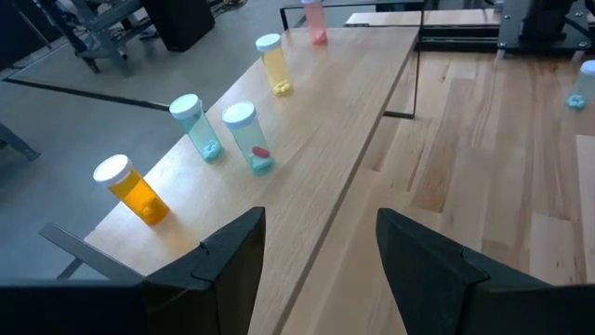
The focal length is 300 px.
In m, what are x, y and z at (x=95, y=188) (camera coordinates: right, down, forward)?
(-1.276, 0.115, 1.864)

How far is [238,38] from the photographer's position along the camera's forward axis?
2.913 meters

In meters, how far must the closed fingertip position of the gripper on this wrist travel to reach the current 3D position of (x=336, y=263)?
0.264

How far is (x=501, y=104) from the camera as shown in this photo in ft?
1.514

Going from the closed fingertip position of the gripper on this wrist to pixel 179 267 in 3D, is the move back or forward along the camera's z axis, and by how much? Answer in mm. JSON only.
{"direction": "back", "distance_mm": 47}

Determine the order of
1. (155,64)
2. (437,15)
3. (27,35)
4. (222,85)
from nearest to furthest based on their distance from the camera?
(437,15) < (222,85) < (155,64) < (27,35)

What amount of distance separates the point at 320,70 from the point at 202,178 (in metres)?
0.192

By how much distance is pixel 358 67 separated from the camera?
350 mm

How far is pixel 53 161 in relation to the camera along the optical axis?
85.93 inches

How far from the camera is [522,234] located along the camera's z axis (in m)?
0.327

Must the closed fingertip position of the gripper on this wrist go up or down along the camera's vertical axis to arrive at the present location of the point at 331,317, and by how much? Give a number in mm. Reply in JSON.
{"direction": "down", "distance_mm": 138}

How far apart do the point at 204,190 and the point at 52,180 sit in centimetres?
237.4

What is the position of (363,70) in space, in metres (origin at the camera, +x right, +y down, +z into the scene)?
(0.073, -0.114, 0.344)

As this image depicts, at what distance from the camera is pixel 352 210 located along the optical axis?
39.6 centimetres

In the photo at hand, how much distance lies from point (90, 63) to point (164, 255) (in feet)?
12.623

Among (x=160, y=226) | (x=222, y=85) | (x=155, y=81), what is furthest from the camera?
(x=155, y=81)

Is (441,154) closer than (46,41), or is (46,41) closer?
(441,154)

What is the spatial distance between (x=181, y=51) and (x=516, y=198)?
3.267 meters

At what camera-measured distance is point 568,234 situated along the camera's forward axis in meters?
0.316

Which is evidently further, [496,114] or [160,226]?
[496,114]

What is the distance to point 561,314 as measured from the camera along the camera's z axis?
0.138 feet

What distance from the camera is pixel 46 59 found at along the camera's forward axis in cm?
379.0

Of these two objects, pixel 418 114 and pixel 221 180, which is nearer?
pixel 221 180

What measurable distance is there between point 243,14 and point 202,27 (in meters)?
0.504

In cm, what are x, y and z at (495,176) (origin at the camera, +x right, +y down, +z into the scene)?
(25.0, 0.8, 38.1)

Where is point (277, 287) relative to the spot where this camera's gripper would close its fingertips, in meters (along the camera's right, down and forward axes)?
(-0.025, 0.058, 0.088)

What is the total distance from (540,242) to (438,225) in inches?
3.97
